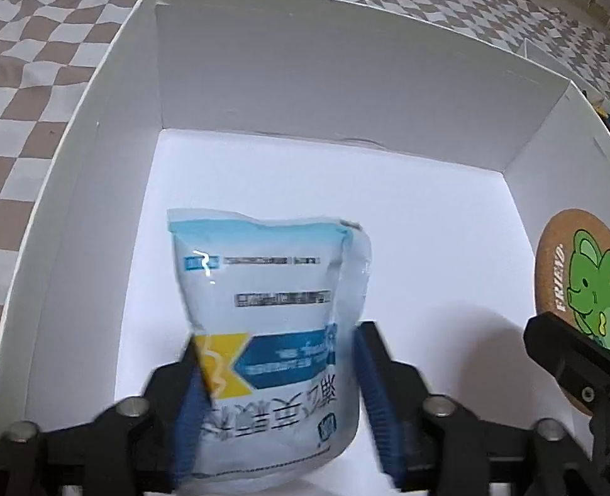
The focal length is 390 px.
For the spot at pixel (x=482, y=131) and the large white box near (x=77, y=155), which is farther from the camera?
the spot at pixel (x=482, y=131)
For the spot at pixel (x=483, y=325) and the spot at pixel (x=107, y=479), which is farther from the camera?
the spot at pixel (x=483, y=325)
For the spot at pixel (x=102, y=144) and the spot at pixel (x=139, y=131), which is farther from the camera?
the spot at pixel (x=139, y=131)
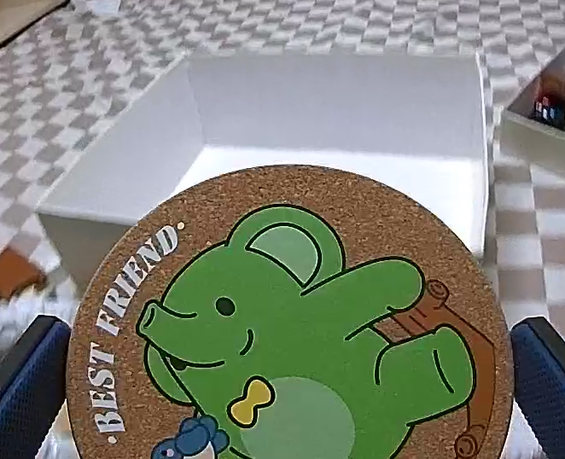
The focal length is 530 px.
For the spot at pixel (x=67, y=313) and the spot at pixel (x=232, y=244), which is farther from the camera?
the spot at pixel (x=67, y=313)
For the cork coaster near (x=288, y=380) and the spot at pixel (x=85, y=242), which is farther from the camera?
the spot at pixel (x=85, y=242)
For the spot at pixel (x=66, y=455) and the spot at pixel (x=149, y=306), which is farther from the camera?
the spot at pixel (x=66, y=455)
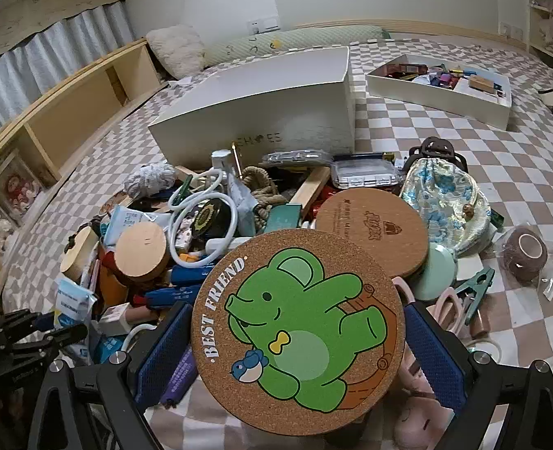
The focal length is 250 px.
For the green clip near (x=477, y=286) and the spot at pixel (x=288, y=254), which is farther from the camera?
the green clip near (x=477, y=286)
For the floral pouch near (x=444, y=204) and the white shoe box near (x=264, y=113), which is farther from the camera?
the white shoe box
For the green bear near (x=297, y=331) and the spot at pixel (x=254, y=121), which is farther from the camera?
the spot at pixel (x=254, y=121)
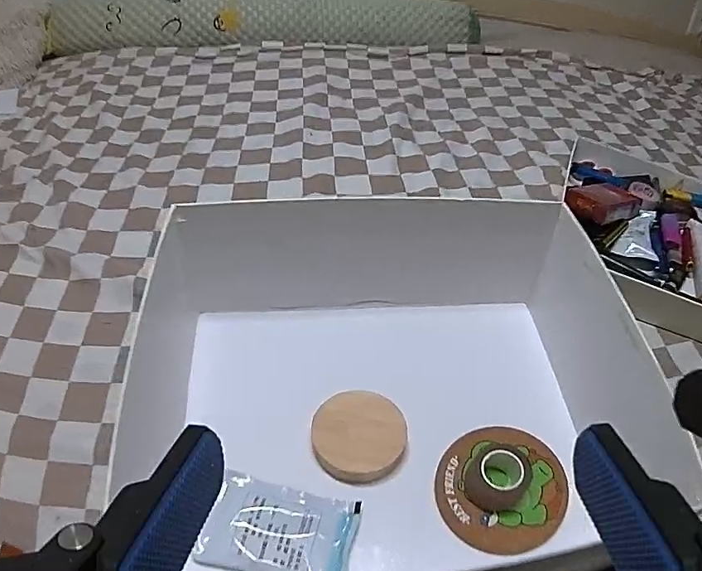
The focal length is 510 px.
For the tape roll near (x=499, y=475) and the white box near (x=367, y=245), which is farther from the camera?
the white box
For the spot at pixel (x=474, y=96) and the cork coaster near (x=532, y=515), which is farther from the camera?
the spot at pixel (x=474, y=96)
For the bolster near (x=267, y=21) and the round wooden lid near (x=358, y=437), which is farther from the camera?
the bolster
